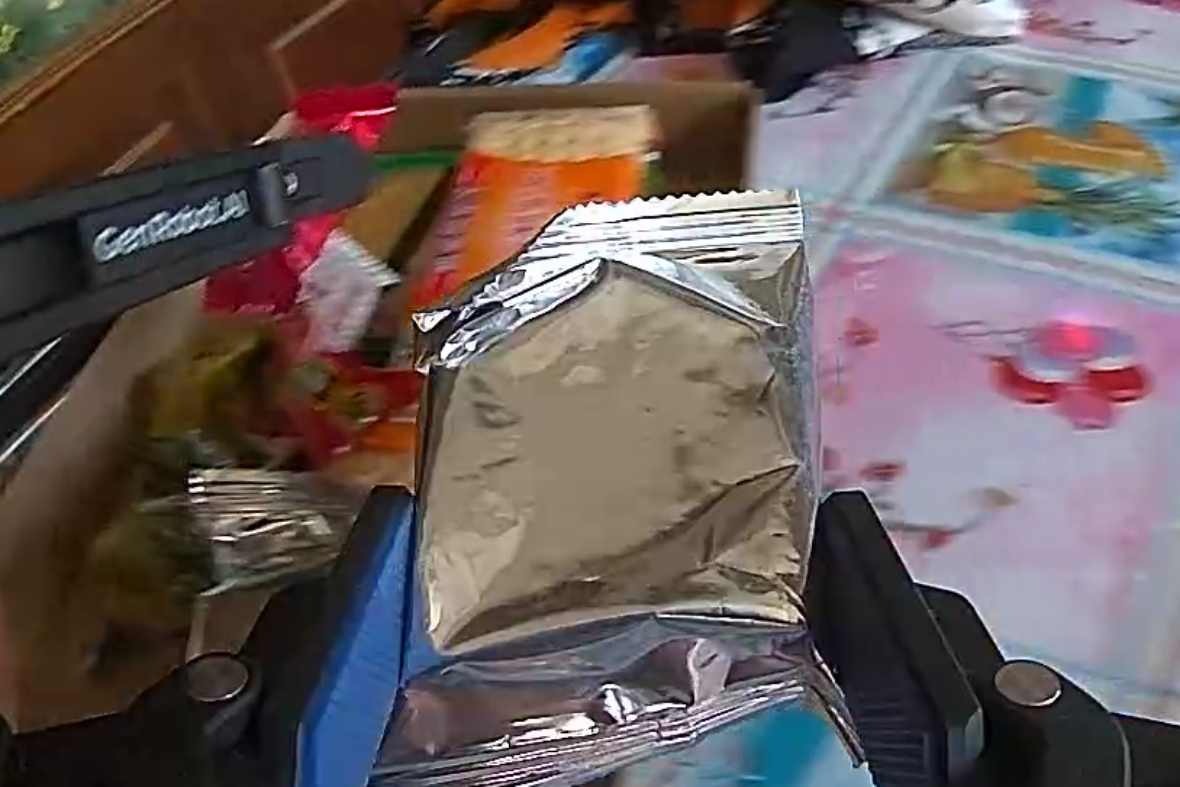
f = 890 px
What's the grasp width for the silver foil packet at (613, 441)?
~0.052m

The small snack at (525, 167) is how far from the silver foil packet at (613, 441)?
~0.159m

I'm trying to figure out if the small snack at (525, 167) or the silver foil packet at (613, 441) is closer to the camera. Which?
the silver foil packet

